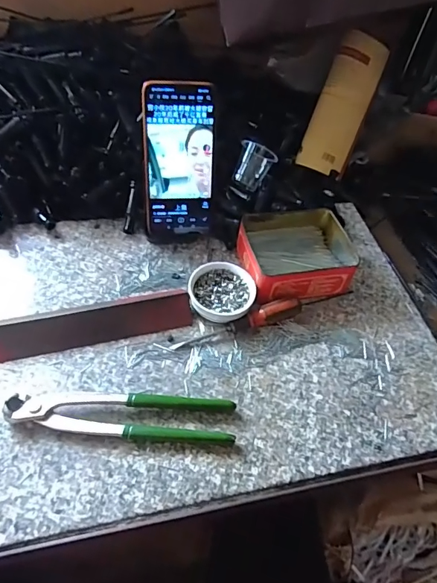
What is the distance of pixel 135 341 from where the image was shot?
0.45m

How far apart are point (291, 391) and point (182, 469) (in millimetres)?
131

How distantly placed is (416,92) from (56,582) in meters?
1.03

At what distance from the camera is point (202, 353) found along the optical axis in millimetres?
451

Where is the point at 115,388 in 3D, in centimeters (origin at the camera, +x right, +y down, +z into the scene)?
(-9.9, 9.2, 41.8)

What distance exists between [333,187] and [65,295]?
408 millimetres

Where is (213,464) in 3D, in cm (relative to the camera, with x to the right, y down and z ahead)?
(-0.4, 15.2, 38.2)

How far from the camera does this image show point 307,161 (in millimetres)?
642

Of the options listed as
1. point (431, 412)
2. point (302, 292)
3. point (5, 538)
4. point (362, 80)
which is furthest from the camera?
point (362, 80)

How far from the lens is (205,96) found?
461 millimetres

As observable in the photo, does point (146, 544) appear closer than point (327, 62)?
No

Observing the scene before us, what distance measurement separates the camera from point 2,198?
20.50 inches

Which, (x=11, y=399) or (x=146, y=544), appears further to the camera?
(x=146, y=544)

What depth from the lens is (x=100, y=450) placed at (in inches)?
14.91

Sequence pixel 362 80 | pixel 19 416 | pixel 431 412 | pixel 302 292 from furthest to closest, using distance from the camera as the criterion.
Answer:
pixel 362 80, pixel 302 292, pixel 431 412, pixel 19 416

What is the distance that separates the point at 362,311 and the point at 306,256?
0.311 ft

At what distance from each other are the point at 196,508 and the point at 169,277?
0.815 ft

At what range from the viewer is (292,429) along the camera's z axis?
1.347ft

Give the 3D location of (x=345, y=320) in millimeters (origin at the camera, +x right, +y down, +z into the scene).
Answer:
(147, 33, 500)

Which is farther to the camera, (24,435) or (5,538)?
(24,435)

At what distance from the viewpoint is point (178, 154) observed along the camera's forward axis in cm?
48.5

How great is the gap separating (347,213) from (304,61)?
23.3 cm

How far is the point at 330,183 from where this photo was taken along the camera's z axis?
0.64m
